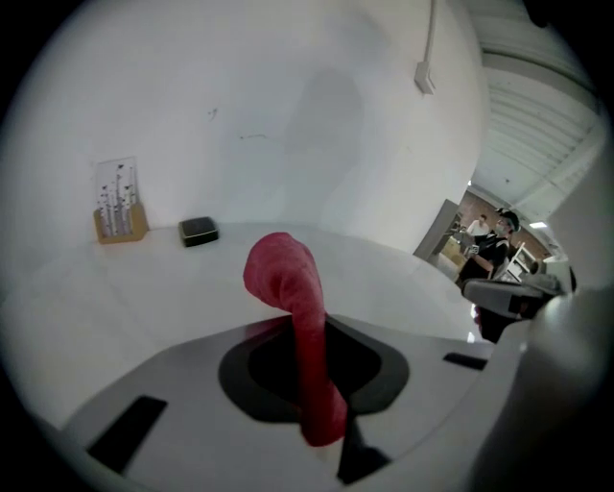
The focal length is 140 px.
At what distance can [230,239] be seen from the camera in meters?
0.251

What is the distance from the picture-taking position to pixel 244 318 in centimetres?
15.7

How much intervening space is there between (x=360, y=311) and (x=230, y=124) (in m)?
0.377

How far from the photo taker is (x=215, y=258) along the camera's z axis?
210mm

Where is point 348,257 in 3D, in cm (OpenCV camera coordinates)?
(9.4, 2.4, 32.2)

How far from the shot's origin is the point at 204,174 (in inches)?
8.33

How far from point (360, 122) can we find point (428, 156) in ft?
1.457

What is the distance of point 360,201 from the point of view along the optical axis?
431mm

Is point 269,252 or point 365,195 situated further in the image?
point 365,195

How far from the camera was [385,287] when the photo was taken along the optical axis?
0.271 meters

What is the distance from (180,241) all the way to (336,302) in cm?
28.6

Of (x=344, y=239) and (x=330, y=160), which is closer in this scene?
(x=330, y=160)

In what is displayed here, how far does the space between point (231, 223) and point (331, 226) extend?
277 mm

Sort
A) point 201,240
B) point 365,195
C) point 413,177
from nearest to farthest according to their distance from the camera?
1. point 201,240
2. point 365,195
3. point 413,177

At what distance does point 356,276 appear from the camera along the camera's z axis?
0.278 metres

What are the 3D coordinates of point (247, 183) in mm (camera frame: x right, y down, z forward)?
(-118, -124, 258)

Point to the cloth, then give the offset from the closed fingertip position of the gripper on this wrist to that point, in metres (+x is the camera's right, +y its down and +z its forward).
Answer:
(285, 275), offset (-0.023, -0.034, -0.015)

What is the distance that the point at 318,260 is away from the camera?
0.282m
